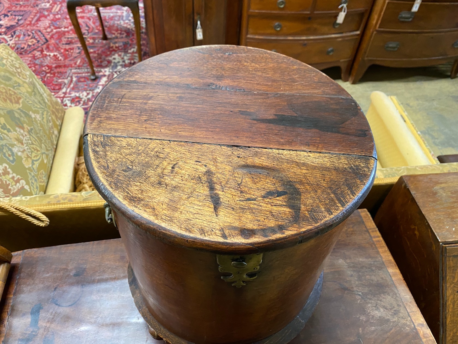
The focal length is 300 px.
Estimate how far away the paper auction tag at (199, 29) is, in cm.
230.9
